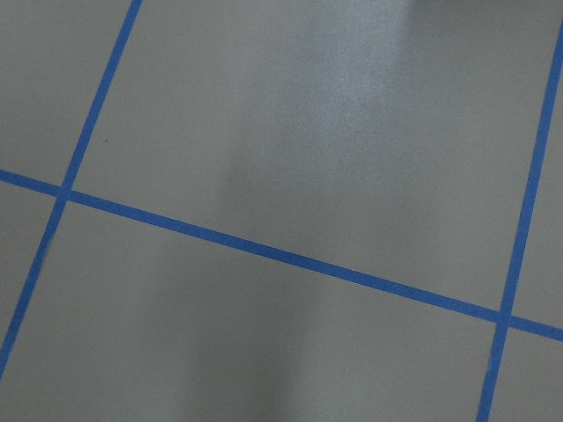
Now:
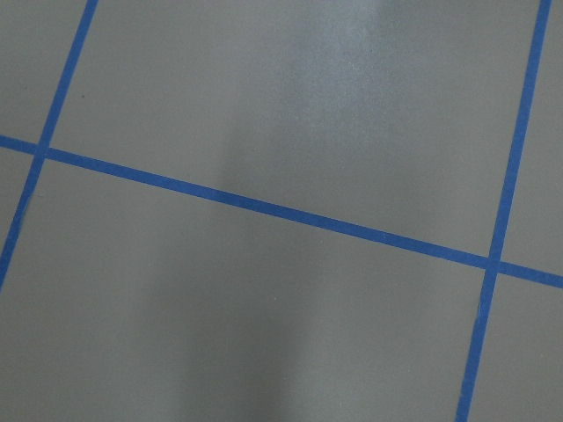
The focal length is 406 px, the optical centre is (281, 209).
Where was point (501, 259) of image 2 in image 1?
[512, 314]
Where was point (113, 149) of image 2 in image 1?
[134, 193]
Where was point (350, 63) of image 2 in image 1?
[367, 116]
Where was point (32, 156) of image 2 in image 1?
[54, 198]
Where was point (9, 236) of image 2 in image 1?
[29, 277]
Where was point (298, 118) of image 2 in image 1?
[315, 168]
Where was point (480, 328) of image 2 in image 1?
[491, 382]
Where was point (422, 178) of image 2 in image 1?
[435, 230]
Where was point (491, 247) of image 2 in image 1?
[502, 301]
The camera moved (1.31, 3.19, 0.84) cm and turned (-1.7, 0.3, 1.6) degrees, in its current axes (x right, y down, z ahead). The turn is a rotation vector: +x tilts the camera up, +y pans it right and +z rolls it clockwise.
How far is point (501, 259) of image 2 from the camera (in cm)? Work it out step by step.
In image 1: (512, 314)
Lens distortion: small
Corrected for the turn = (512, 314) rotated by (1.7, -0.3, -1.6) degrees = (510, 295)
Parallax in y = 295 - 259 = 36 px
Pixels from centre = 295 - 209 = 86 px
Depth = (focal length * move down - pixels from centre * move ahead) / parallax = (406 * 3.19 - 86 * 0.84) / 36 = (1295.14 - 72.24) / 36 = 1222.9 / 36 = 34.0 cm
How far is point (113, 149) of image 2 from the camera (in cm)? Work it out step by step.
In image 1: (134, 193)
Lens distortion: small
Corrected for the turn = (134, 193) rotated by (1.7, -0.3, -1.6) degrees = (131, 185)
Parallax in y = 185 - 149 = 36 px
Pixels from centre = 185 - 209 = -24 px
Depth = (focal length * move down - pixels from centre * move ahead) / parallax = (406 * 3.19 - (-24) * 0.84) / 36 = (1295.14 - (-20.16)) / 36 = 1315.3 / 36 = 36.5 cm
